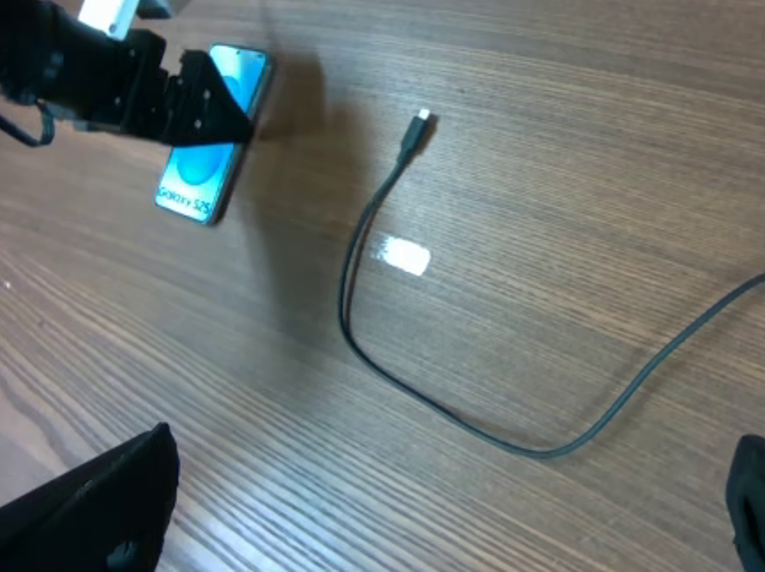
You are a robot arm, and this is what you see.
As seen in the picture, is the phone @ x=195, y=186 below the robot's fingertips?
No.
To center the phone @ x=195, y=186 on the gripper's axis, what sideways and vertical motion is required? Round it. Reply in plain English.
The gripper should go 21 centimeters to the left and 7 centimeters down.
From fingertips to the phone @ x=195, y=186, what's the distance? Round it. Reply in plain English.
42 centimeters away.
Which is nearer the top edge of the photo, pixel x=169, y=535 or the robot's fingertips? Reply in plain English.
The robot's fingertips are closer to the top edge than pixel x=169, y=535.
